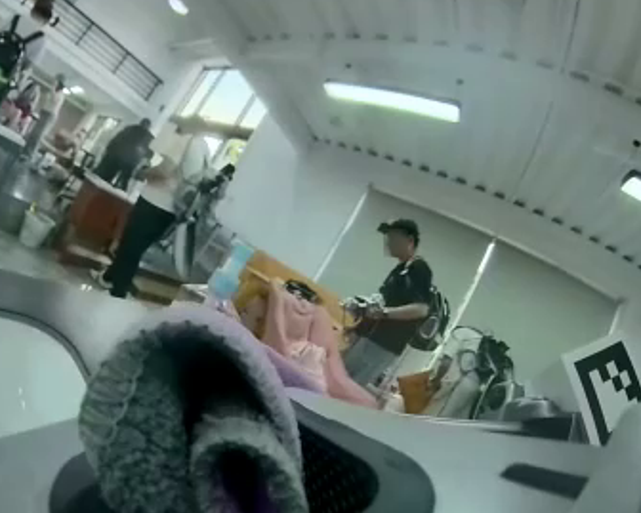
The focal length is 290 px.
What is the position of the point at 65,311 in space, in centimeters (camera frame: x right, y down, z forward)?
(-31.6, 7.7, 27.1)

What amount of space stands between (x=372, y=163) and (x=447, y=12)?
8.432ft

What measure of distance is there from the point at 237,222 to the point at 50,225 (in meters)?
3.08

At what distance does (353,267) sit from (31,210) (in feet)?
12.33

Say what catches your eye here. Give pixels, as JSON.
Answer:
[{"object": "fuzzy grey-purple cloth", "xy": [172, 416]}]

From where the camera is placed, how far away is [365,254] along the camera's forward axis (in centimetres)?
410.0

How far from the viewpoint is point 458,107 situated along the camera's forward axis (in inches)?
80.25

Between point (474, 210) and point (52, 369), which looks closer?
point (52, 369)

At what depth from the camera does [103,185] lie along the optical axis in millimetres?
1862

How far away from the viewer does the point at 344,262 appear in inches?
163.84

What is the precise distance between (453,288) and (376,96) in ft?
8.03

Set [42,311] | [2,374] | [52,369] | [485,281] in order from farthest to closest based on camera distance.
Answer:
[485,281] > [42,311] > [52,369] > [2,374]

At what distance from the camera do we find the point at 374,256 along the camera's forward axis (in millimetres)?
4057

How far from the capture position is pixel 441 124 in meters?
2.84

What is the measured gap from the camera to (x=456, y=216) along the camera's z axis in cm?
373.4

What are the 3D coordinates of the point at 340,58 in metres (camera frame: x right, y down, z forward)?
(0.276, -1.781, 2.388)

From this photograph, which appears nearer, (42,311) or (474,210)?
(42,311)

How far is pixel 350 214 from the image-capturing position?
4.16m
